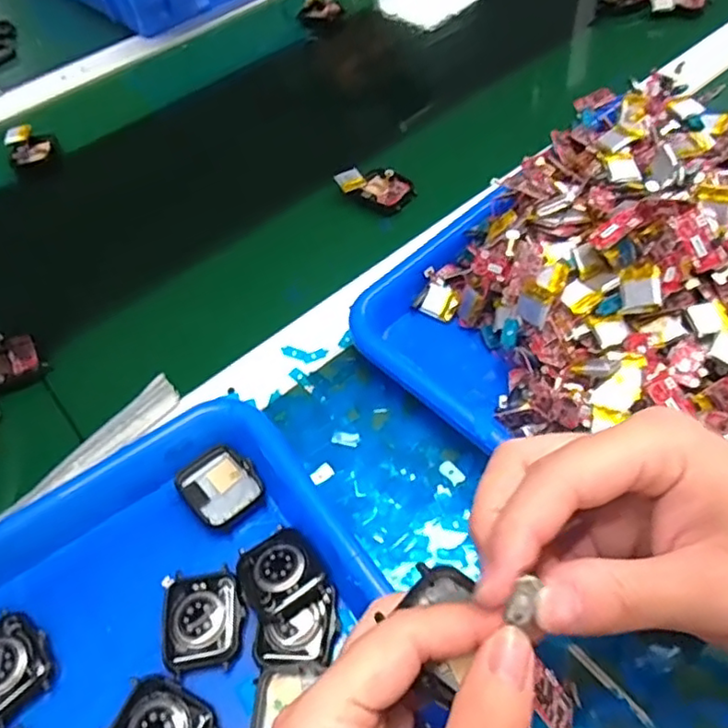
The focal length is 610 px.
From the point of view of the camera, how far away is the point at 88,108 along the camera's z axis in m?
0.626

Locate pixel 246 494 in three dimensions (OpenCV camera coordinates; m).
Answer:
(-0.064, 0.071, 0.332)

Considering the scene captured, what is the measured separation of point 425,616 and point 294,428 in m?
0.192

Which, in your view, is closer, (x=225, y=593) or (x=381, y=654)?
(x=381, y=654)

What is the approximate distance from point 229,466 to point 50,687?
131mm

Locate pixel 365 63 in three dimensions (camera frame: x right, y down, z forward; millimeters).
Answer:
(3, -585, 1193)

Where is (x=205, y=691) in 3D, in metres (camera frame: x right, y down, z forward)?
(-0.073, 0.150, 0.282)

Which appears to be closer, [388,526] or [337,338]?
[388,526]

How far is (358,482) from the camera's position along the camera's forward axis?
1.120ft

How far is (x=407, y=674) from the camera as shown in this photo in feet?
0.597

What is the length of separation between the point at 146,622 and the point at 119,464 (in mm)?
87

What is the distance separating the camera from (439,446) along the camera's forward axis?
0.350 m

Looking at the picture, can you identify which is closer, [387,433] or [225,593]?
[225,593]

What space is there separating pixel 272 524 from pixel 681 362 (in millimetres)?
227

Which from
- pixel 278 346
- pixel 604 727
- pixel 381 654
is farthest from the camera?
pixel 278 346

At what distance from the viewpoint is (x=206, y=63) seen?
0.649 metres

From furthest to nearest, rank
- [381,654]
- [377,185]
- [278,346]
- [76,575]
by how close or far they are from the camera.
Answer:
[377,185], [278,346], [76,575], [381,654]

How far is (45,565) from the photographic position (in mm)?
327

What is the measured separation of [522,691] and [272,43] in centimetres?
65.7

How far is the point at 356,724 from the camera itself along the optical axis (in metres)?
0.174

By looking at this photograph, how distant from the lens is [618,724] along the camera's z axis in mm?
270

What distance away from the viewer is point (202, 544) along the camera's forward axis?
32.2 cm

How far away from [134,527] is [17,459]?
0.119 metres
